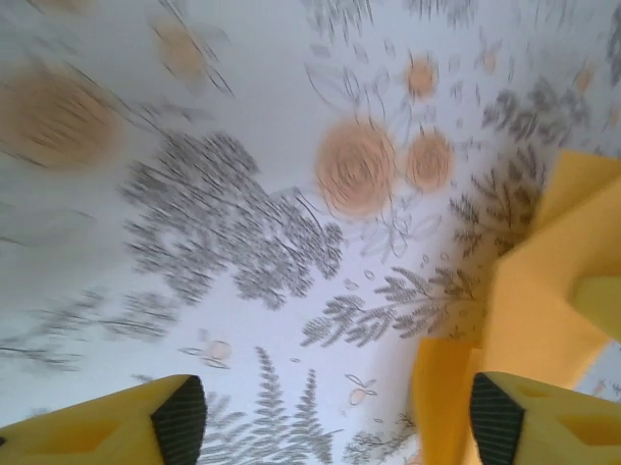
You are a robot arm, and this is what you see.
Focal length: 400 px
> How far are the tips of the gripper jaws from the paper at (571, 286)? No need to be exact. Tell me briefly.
It's 5 inches.
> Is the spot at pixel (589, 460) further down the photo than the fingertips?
Yes.
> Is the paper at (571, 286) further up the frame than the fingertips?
Yes.
